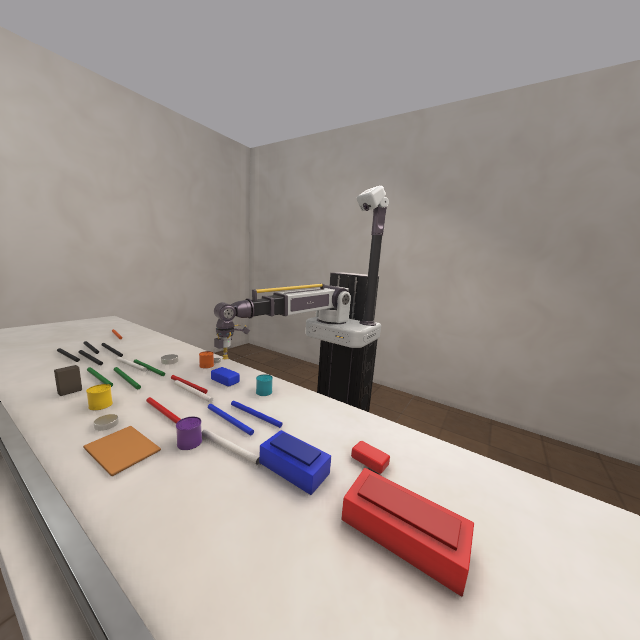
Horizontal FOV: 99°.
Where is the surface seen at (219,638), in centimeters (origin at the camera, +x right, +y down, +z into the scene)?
(-13.5, 42.9, 36.7)

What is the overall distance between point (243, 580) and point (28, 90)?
3302 millimetres

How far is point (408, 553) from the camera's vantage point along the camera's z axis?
47.2 cm

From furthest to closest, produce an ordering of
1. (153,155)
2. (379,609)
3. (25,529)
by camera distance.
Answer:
(153,155)
(25,529)
(379,609)

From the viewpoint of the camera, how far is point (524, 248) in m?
2.233

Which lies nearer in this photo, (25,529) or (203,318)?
(25,529)

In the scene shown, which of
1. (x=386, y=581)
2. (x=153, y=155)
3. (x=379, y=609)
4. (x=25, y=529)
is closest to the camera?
(x=379, y=609)

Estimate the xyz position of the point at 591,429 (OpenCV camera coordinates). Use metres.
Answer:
(2.158, 0.870, 2.168)

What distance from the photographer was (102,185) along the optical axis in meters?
2.448

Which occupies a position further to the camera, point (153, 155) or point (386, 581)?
point (153, 155)

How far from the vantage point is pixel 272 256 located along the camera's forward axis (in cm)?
374.2

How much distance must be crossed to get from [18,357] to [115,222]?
1.860 m

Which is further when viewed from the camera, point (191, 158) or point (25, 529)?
point (191, 158)

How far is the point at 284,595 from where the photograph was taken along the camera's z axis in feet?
1.372

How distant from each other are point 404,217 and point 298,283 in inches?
59.38

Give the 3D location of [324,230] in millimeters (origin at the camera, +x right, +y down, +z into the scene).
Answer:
(53, -1061, 3235)

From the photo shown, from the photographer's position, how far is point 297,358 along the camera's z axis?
376.0cm

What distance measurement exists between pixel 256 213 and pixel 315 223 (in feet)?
3.335

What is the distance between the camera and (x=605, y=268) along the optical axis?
78.49 inches

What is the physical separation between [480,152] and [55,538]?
3.128m

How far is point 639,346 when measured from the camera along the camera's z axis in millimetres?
1957

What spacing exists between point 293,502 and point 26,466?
59.0 centimetres

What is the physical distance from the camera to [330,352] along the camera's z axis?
1670 mm
